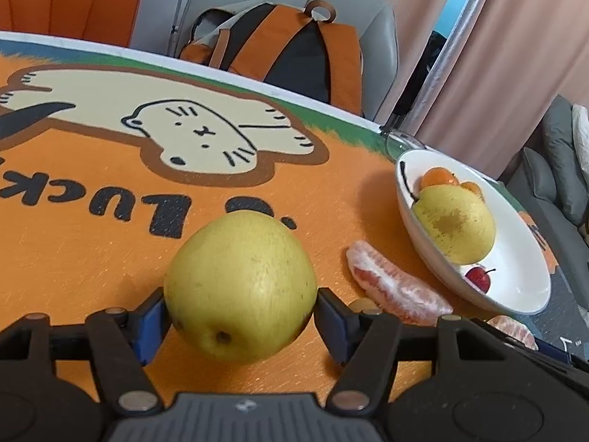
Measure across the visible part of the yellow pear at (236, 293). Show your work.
Real span ≈ 5.8 cm
Edges: (183, 338), (299, 241)
Span in pixels = √((299 − 183)² + (338 − 241)²) = 151 px
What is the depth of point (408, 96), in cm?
157.6
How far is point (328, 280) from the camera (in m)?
0.239
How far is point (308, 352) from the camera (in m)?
0.195
